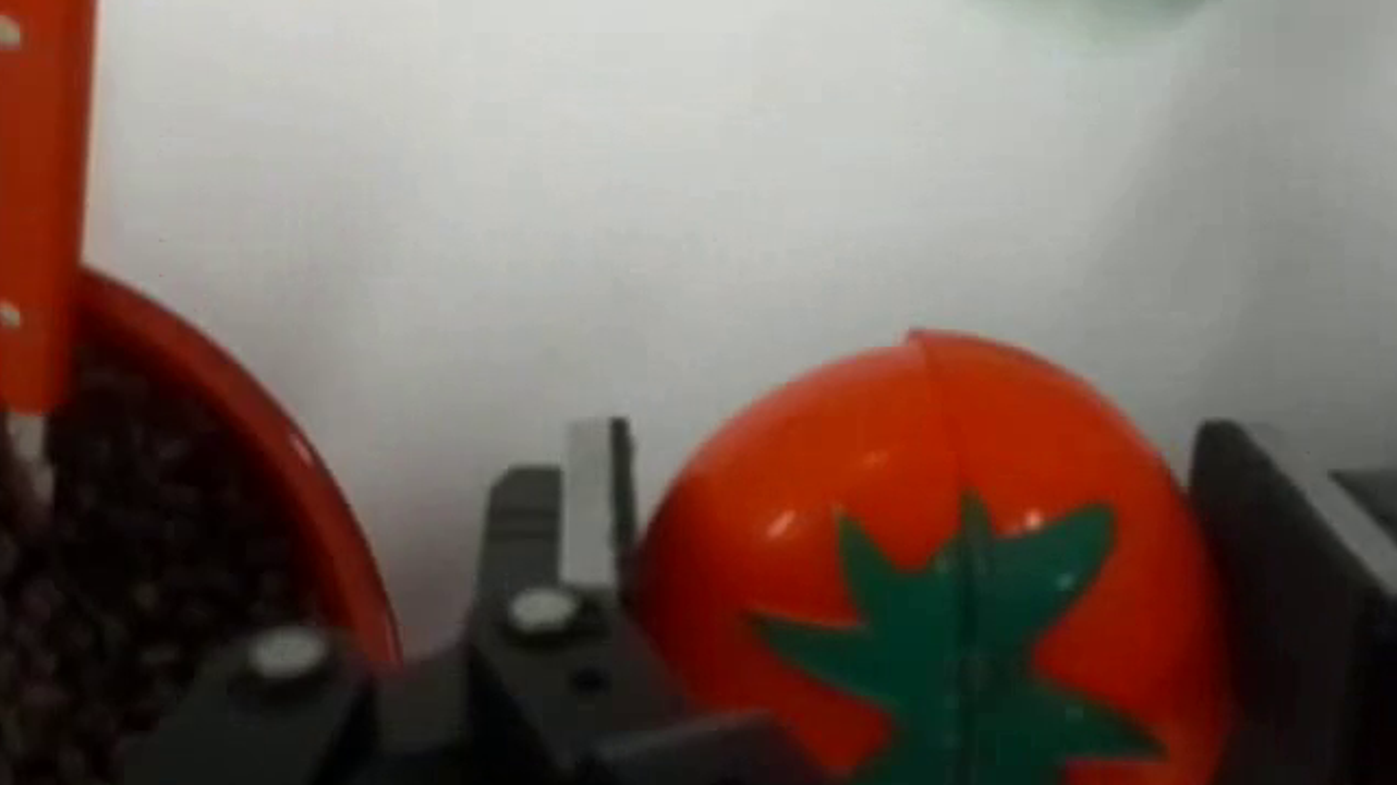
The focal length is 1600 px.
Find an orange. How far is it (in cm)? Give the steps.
Position in the image: (1027, 485)
Endpoints: (729, 426), (1213, 772)
Apparent size = √((1213 − 729)² + (772 − 426)²) = 595 px
Physical size ≈ 5.4 cm
Depth = focal length × physical size ÷ apparent size = 1600 × 5.4 ÷ 595 = 14.5 cm
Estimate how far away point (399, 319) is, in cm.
30.9
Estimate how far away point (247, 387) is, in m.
0.261
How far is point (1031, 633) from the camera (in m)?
0.141
